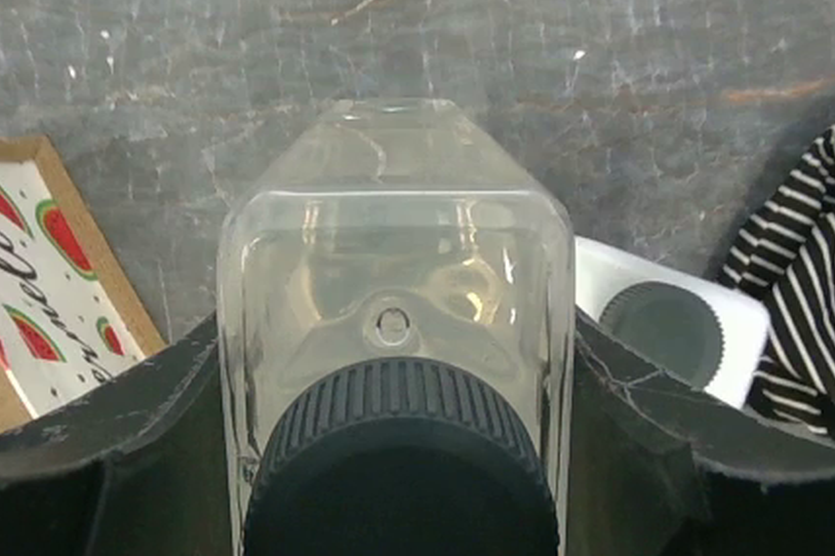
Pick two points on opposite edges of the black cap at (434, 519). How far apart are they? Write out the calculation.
Actual size ≈ 3.3 cm
Opposite edges: (246, 519), (555, 519)
Size in the image = 555 − 246 = 309 px
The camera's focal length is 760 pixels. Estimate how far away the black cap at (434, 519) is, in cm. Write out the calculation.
Distance from the camera = focal length × actual size ÷ size in the image = 760 × 3.3 ÷ 309 = 8.1 cm
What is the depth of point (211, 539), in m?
0.102
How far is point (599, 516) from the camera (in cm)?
9.9
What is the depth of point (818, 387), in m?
0.348
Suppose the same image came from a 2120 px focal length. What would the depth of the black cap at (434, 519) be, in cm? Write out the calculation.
Distance from the camera = focal length × actual size ÷ size in the image = 2120 × 3.3 ÷ 309 = 22.6 cm
